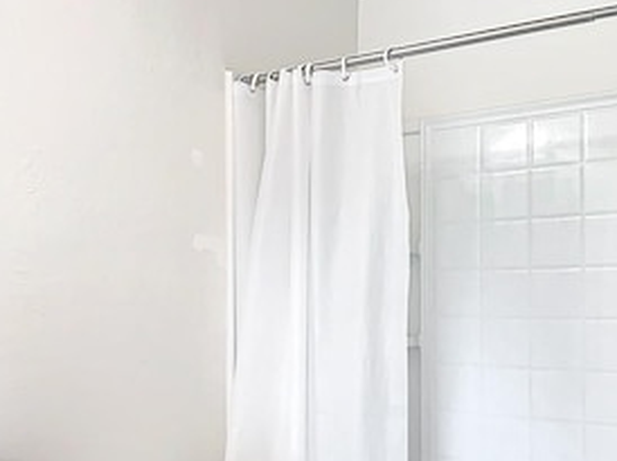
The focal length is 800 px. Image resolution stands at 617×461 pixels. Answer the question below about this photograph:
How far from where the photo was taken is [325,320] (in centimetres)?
213

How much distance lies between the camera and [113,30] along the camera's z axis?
6.45ft

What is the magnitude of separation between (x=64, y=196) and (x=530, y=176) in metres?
1.52

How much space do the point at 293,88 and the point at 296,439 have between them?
3.12 feet

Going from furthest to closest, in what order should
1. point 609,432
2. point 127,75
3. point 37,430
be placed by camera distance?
point 609,432 → point 127,75 → point 37,430

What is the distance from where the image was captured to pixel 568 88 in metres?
2.69

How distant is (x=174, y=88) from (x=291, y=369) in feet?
2.67

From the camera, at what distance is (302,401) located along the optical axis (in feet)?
6.94

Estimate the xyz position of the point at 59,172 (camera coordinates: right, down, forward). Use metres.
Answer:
(-0.56, -0.13, 1.79)

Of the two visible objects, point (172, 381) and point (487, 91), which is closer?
point (172, 381)

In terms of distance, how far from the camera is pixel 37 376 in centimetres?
170

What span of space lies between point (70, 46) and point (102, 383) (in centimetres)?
78

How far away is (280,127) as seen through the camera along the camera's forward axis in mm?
2232

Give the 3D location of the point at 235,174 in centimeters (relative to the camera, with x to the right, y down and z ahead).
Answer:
(-21, -16, 232)

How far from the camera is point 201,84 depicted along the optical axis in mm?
2254

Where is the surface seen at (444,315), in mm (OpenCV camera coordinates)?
(466, 299, 2765)

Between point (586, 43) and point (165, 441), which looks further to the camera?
point (586, 43)

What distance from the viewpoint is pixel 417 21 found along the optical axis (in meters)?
2.99

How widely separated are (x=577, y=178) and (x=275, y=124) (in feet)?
3.26

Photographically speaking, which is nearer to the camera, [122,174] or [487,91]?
[122,174]

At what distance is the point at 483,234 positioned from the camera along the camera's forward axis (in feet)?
8.89

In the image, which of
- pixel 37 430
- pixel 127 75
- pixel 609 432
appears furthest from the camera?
pixel 609 432

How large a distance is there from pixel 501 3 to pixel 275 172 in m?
1.14
